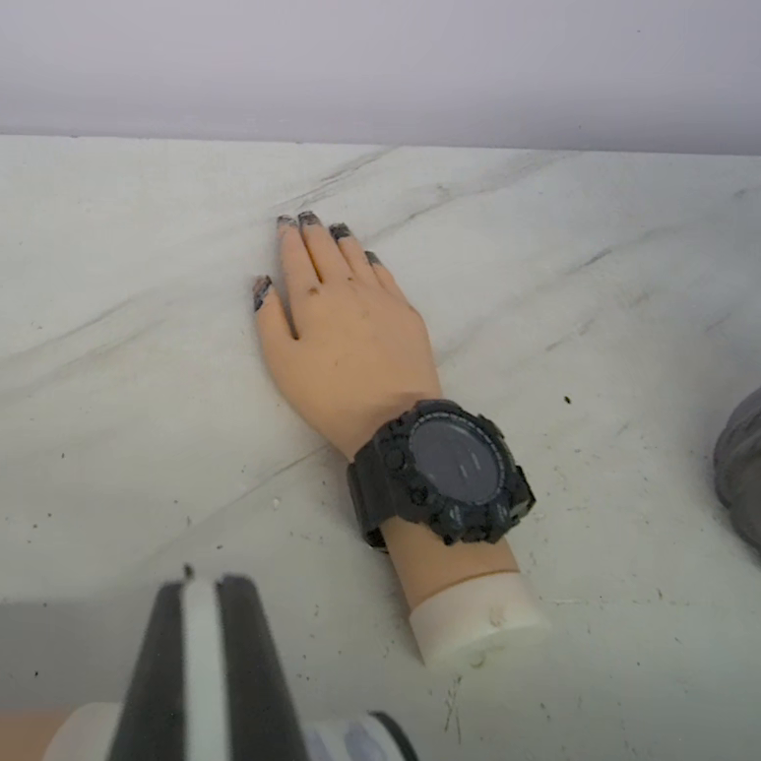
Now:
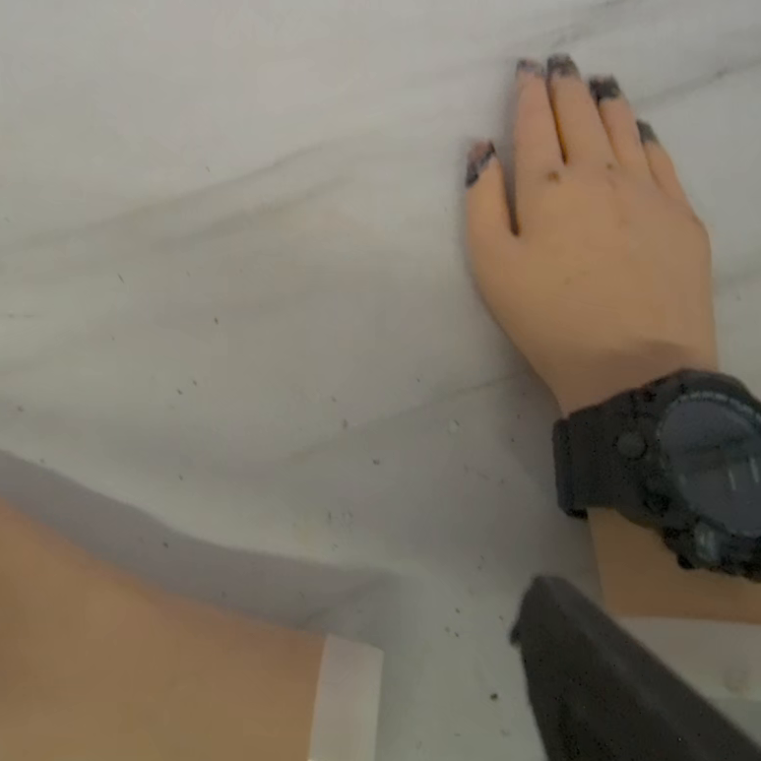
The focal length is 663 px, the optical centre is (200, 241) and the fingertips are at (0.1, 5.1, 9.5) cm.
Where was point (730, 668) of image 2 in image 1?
[492, 609]
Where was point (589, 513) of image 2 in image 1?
[382, 531]
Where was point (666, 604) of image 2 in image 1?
[444, 579]
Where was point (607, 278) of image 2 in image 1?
[362, 354]
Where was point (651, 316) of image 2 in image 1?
[394, 375]
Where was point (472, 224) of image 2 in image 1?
[264, 338]
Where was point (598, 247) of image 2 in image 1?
[352, 335]
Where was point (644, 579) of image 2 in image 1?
[425, 565]
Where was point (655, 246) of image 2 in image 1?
[389, 328]
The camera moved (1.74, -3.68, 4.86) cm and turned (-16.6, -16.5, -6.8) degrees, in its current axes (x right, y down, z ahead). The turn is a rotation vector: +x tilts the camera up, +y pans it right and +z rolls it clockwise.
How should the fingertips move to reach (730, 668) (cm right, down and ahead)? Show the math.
In image 1: (492, 609)
Lens distortion: small
Corrected for the turn = (492, 609) rotated by (16.6, 16.5, 6.8) degrees = (662, 469)
Disparity in y = 469 − 668 = -199 px
Pixels from centre = 469 − 241 = 228 px
Depth = (focal length × move down − pixels from centre × move ahead) ÷ disparity = (663 × (-3.68) − 228 × 4.86) ÷ (-199) = (-2439.84 − 1108.08) ÷ (-199) = -3547.92 ÷ (-199) = 17.8 cm
Right of the camera ≈ 14.3 cm
Down from the camera ≈ 10.8 cm
From the fingertips = (right, down, depth) − fingertips = (14.3, 10.8, 17.8) − (0.1, 5.1, 9.5) = (14.2, 5.7, 8.3) cm
Between the fingers? no
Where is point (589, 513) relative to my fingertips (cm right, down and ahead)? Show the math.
In image 1: (382, 531)
Lens distortion: small
Corrected for the turn = (382, 531) rotated by (16.6, 16.5, 6.8) degrees = (557, 373)
Disparity in y = 373 − 513 = -140 px
Pixels from centre = 373 − 241 = 132 px
Depth = (focal length × move down − pixels from centre × move ahead) ÷ disparity = (663 × (-3.68) − 132 × 4.86) ÷ (-140) = (-2439.84 − 641.52) ÷ (-140) = -3081.36 ÷ (-140) = 22.0 cm
Right of the camera ≈ 13.0 cm
Down from the camera ≈ 8.4 cm
From the fingertips = (right, down, depth) − fingertips = (13.0, 8.4, 22.0) − (0.1, 5.1, 9.5) = (12.9, 3.3, 12.5) cm
Between the fingers? no
